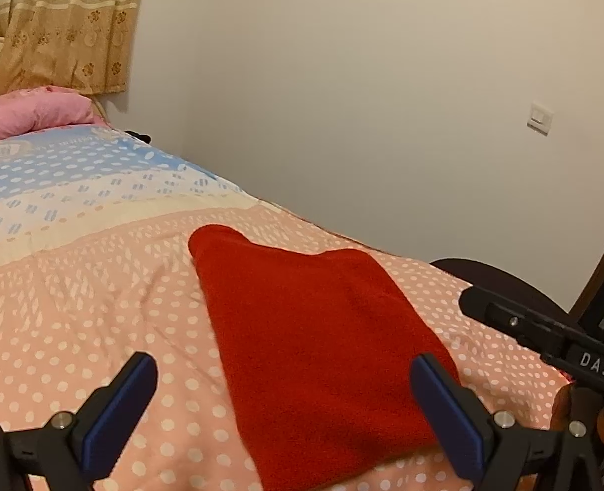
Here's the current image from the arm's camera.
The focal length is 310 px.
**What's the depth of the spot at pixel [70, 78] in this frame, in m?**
about 1.126 m

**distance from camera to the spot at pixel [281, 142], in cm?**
about 149.8 cm

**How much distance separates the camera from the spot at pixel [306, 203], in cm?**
about 151.5 cm

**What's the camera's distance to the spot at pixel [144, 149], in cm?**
about 78.2 cm

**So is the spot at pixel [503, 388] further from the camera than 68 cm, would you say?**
no

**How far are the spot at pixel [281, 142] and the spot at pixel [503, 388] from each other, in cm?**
about 143.9 cm

